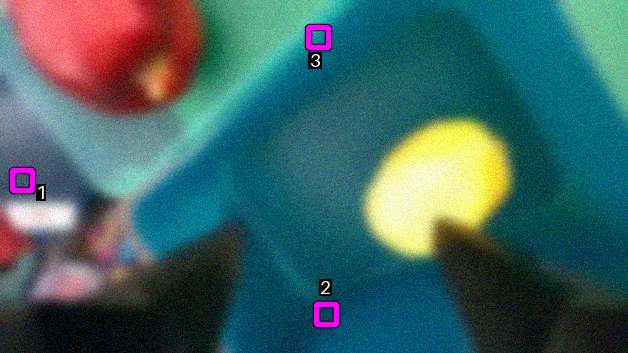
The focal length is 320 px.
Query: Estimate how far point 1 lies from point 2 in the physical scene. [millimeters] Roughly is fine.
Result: Approximately 610mm
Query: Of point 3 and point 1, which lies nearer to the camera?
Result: Point 3
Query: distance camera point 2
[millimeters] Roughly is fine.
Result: Approximately 209mm
